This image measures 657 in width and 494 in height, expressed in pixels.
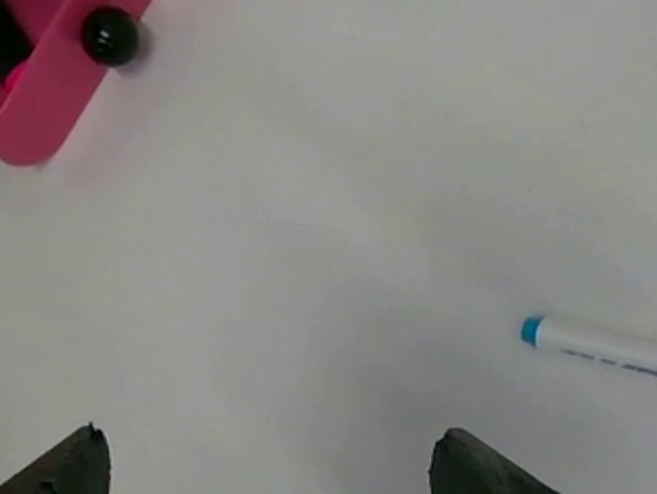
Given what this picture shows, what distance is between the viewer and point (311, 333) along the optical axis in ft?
1.197

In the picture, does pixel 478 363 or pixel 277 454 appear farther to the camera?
pixel 277 454

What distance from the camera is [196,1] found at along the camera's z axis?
0.426 metres

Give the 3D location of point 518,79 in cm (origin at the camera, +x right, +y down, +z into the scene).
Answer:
(7.8, -6.9, 34.2)

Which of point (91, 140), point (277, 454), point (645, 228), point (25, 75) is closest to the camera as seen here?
point (645, 228)

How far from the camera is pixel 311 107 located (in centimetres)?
38.4

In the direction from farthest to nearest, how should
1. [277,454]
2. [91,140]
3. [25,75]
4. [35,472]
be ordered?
[91,140]
[25,75]
[277,454]
[35,472]

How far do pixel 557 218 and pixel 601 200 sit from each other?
0.018 metres

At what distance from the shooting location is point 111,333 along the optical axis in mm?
417

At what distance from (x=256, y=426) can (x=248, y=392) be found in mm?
17

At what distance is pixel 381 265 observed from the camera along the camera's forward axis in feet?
1.166

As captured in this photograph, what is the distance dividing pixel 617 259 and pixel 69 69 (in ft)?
0.951

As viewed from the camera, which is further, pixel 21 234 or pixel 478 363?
pixel 21 234

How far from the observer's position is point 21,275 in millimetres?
454

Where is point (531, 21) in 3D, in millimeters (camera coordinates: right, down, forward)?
(83, -93, 343)

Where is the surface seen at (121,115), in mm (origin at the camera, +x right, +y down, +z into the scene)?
(-113, -71, 437)

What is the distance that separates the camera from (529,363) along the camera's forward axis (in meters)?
0.320

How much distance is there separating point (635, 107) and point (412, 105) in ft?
0.304

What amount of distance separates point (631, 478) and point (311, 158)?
0.196 m

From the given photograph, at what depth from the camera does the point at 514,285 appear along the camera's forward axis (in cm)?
32.8

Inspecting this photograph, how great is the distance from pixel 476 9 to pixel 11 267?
29.3 cm

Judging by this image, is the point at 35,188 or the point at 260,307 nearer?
the point at 260,307

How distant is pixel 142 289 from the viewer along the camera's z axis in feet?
1.354
